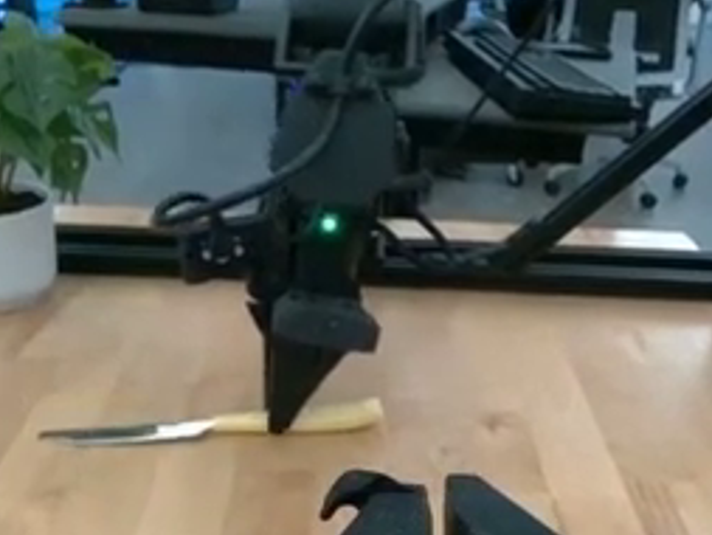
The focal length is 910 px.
<question>Need depth of the point at (679, 508) from the camera. Give it in inches.</question>
<answer>Roughly 20.6 in.</answer>
<question>how far away is the point at (707, 206) from the camera in this shot
Give it in inches.</question>
<answer>Approximately 132.9 in.</answer>
<question>Can you estimate how far the point at (153, 398) is from the point at (477, 375), in inches?</question>
<answer>It comes to 9.1 in.</answer>
<question>Please compute the straight-line distance between the point at (707, 206) and the point at (305, 395). Give it in inches.</question>
<answer>Roughly 123.2 in.</answer>
<question>Measure the point at (679, 508) to the point at (68, 435), straight line. Give it in inches.</question>
<answer>approx 14.8 in</answer>
<question>What depth would a depth sensor at the camera report for the point at (477, 375), in inches?</question>
<answer>Its depth is about 26.1 in.</answer>
<question>Out of the point at (305, 395) and the point at (499, 344), which one is the farther away?</question>
<answer>The point at (499, 344) is further away.</answer>
<question>Need depth of the point at (68, 435) from the camera. Give it in inches.</question>
<answer>It's 22.3 in away.</answer>
